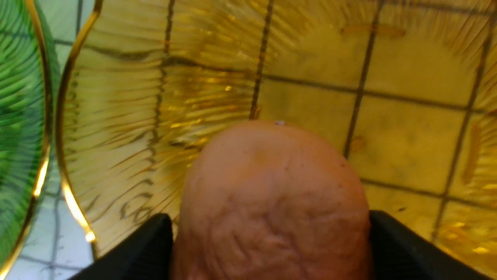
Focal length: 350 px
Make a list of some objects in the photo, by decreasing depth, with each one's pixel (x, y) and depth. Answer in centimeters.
1. green glass plate: [29, 67], 18.3 cm
2. yellow glass plate: [406, 90], 16.6 cm

